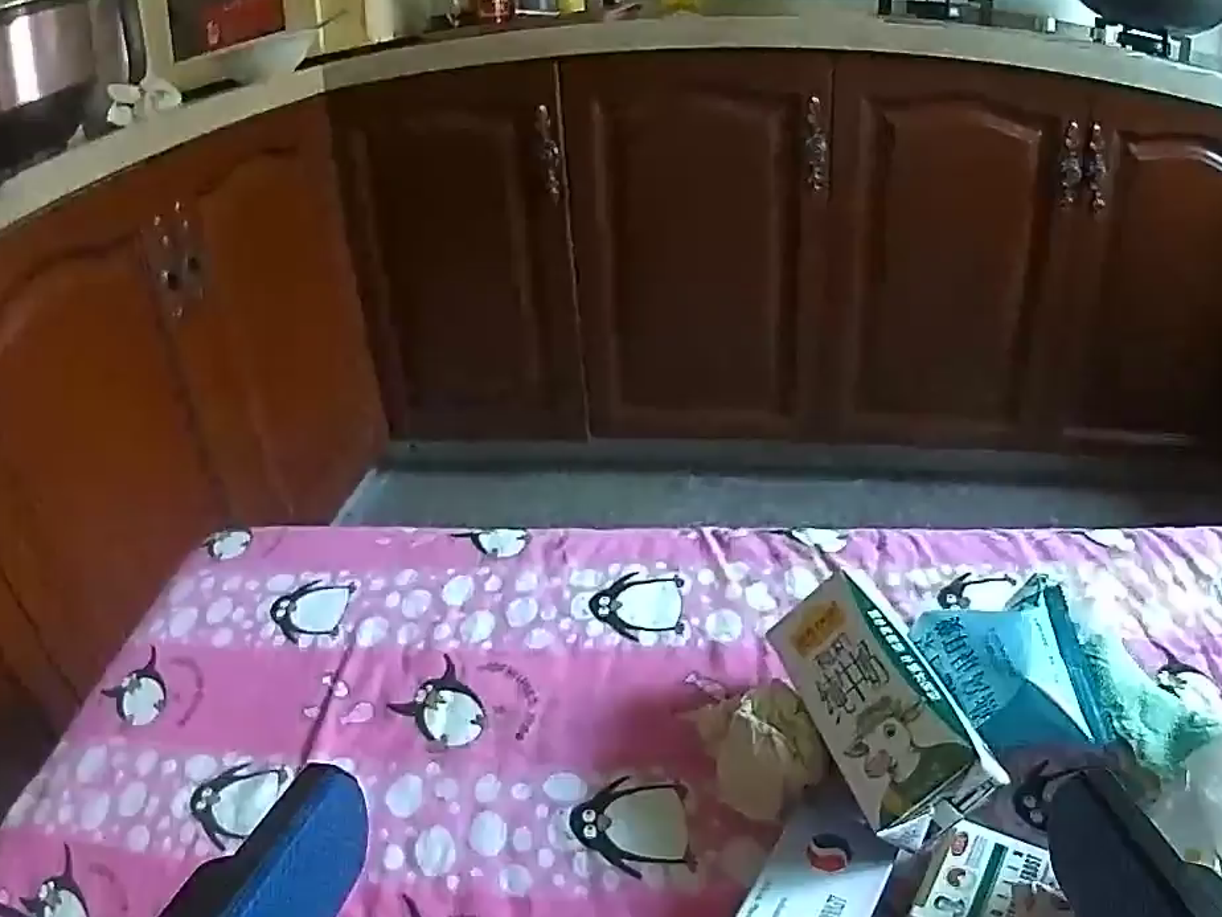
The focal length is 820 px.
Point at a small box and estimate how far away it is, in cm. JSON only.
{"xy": [914, 762], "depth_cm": 28.5}
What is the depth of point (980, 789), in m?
0.287
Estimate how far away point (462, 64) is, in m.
1.032
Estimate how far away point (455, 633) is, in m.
0.424
